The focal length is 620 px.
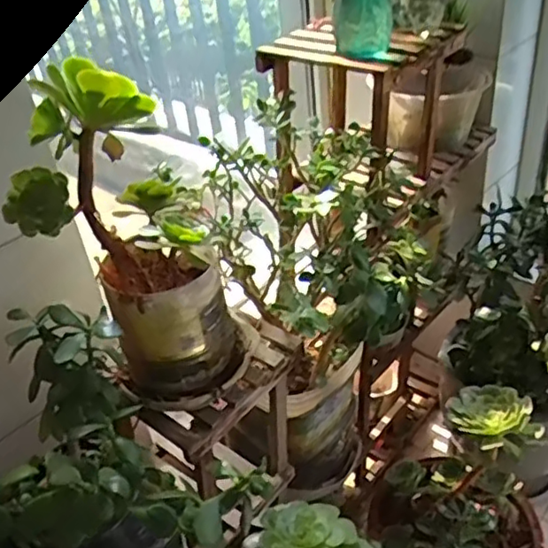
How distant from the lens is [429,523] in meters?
1.033

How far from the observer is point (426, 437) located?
1548mm

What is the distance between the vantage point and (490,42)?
125.3cm

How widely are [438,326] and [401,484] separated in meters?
0.582

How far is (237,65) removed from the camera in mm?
1957

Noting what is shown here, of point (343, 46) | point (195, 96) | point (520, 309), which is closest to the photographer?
point (343, 46)

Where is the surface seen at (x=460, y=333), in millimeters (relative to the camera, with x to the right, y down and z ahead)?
(396, 126, 1315)

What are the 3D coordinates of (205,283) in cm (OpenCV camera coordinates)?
(-8.7, 1.2, 78.9)

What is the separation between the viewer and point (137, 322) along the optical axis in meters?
0.771

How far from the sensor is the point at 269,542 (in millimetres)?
867

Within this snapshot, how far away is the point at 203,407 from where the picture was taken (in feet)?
2.715

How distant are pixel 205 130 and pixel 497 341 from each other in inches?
55.52

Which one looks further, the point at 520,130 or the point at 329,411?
the point at 520,130

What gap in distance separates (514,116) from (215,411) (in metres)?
1.091

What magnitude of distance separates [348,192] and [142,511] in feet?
1.857

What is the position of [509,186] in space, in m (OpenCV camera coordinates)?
(0.606, -0.226, 1.600)

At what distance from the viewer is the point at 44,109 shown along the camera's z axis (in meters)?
0.592

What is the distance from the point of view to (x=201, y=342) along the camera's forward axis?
807 millimetres

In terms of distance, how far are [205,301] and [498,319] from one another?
576mm

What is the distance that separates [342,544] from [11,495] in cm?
45.1

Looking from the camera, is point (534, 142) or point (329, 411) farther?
point (534, 142)

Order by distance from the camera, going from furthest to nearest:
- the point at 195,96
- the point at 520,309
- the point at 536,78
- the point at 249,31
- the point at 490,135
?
the point at 195,96 → the point at 249,31 → the point at 536,78 → the point at 490,135 → the point at 520,309

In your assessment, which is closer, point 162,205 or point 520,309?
point 162,205
